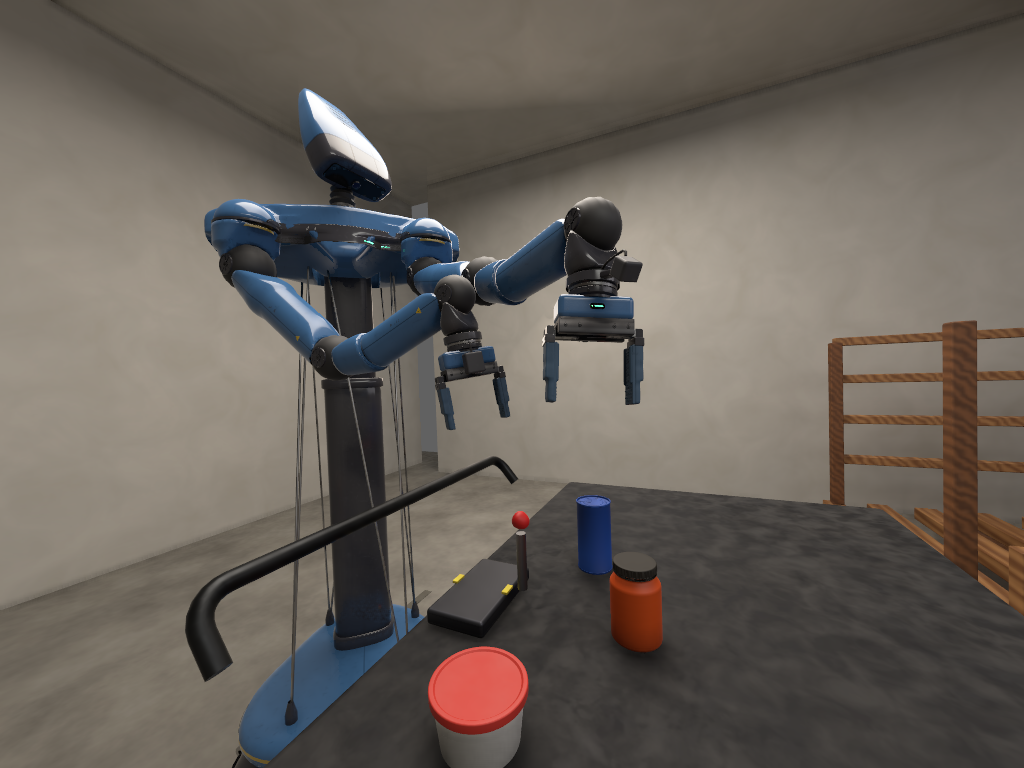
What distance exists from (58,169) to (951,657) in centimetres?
378.2

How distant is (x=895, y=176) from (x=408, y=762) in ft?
13.197

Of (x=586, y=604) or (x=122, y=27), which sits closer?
(x=586, y=604)

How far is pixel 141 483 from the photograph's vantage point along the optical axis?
2434 mm

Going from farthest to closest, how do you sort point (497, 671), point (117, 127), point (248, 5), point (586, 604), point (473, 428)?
1. point (473, 428)
2. point (117, 127)
3. point (248, 5)
4. point (586, 604)
5. point (497, 671)

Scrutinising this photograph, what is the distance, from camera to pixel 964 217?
2.564 meters

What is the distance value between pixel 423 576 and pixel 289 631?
0.645 metres

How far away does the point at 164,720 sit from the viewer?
126.4 centimetres

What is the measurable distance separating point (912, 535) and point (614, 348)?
109.20 inches

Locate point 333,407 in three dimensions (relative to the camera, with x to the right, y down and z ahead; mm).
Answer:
(-529, 70, 1158)

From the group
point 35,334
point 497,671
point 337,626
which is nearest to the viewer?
point 497,671

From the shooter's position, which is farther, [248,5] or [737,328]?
[737,328]

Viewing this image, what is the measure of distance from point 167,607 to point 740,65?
15.656 ft

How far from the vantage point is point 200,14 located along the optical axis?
2239 mm

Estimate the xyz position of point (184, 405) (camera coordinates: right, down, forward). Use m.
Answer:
(-2.220, 0.146, 2.648)

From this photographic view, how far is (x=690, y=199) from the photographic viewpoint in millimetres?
3236

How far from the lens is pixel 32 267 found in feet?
6.724

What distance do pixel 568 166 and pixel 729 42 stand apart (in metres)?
1.429

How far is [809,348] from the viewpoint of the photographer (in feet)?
9.642

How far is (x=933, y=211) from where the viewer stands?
2625 mm

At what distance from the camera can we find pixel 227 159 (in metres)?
2.928

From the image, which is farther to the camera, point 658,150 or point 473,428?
point 473,428

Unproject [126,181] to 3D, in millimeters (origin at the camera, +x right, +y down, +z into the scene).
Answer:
(-2367, -1244, 2399)
